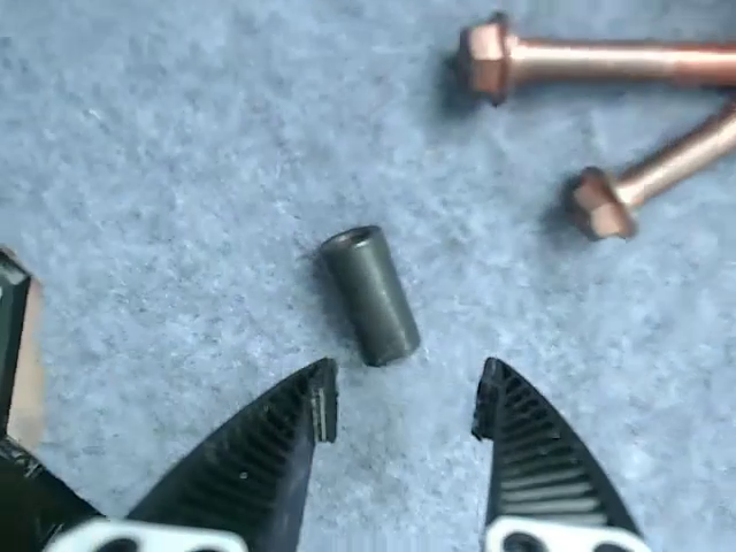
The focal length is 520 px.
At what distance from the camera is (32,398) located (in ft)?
0.517

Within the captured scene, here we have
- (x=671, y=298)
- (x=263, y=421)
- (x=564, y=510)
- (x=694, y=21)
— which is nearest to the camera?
(x=564, y=510)

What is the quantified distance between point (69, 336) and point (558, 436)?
13.5 cm

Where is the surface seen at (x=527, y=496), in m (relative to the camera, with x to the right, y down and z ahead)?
(0.023, 0.035, 0.084)

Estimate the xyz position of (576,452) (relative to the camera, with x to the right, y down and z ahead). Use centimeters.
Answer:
(3.5, 3.2, 9.3)

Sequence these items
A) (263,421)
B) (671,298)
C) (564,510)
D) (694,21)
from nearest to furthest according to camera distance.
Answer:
(564,510)
(263,421)
(694,21)
(671,298)

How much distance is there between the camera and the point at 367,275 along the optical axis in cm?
12.9

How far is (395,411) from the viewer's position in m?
0.159

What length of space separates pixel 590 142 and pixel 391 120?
0.051 m

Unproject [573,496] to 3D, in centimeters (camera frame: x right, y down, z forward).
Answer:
(3.1, 3.5, 8.4)

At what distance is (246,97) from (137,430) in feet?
0.351

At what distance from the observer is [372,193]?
136 mm

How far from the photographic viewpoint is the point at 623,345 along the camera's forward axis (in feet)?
0.495

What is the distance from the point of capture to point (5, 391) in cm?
15.5

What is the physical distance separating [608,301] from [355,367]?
2.94 inches

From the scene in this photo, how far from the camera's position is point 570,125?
0.427 ft

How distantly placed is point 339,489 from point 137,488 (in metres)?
0.066

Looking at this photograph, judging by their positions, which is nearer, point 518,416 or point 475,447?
point 518,416

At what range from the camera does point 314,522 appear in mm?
175

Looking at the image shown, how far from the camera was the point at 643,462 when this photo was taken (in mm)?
165

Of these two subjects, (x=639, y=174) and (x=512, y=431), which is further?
(x=639, y=174)

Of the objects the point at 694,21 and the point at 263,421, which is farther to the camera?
the point at 694,21

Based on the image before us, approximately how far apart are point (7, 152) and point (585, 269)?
15.6 centimetres
